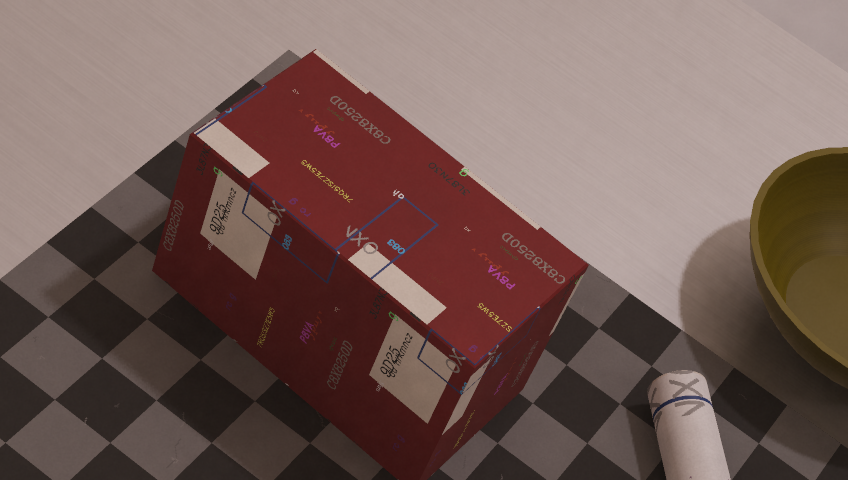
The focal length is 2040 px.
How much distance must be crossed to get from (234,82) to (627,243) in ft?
0.522

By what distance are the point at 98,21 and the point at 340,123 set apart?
0.477 feet

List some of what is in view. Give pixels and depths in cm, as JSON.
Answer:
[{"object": "box", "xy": [363, 265], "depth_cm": 62.8}]

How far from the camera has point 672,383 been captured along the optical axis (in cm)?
70.3

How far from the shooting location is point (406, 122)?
0.672 metres

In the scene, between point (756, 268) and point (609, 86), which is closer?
point (756, 268)

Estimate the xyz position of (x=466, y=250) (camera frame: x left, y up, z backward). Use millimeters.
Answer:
(-13, -3, -644)

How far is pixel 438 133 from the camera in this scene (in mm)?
776

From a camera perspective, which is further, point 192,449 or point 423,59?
point 423,59

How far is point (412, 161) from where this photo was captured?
2.172 feet

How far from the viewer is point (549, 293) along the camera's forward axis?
0.642 meters

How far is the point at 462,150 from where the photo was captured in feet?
2.539

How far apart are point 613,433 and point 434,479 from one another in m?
0.071

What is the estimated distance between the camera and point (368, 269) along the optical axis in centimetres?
62.8

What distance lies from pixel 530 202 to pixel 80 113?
17.0 centimetres

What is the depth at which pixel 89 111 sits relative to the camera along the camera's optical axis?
0.735 metres

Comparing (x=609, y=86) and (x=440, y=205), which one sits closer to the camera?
(x=440, y=205)

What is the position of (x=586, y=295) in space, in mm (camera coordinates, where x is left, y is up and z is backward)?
(-59, -20, -744)
